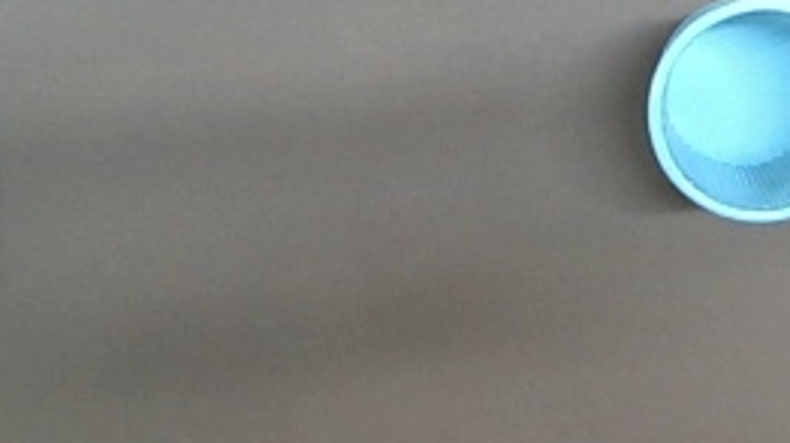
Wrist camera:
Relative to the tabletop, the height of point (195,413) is 0.00 m.
